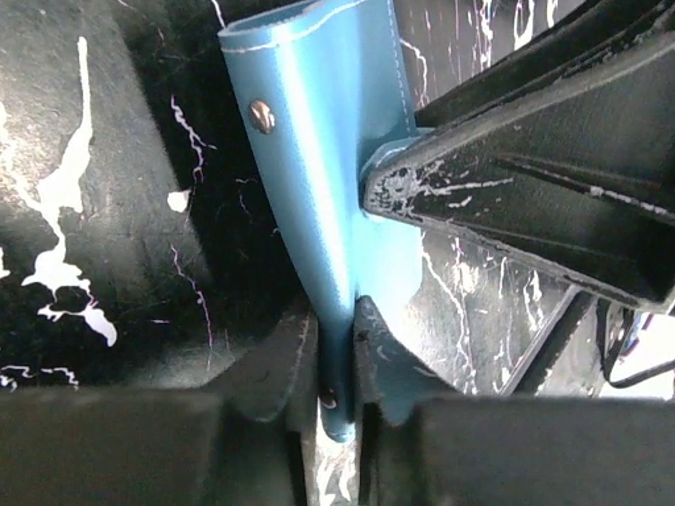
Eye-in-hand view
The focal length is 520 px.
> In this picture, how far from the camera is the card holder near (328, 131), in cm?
10.2cm
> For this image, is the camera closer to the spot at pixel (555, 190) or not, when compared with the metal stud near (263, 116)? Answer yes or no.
no
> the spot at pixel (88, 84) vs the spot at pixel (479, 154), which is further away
the spot at pixel (479, 154)
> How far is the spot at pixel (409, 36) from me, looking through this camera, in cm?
17.4cm
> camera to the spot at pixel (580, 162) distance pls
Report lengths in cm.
12.2cm
